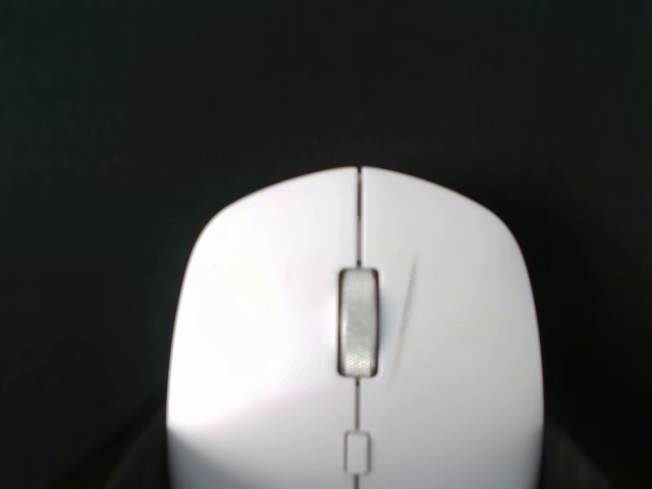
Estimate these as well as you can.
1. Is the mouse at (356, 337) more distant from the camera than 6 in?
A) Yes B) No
B
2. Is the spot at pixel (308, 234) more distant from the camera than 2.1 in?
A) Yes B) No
A
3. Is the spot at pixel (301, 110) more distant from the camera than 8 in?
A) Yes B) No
B
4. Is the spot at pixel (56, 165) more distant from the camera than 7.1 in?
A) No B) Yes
A
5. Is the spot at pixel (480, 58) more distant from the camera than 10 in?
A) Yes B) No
B
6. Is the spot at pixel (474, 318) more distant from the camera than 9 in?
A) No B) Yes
A
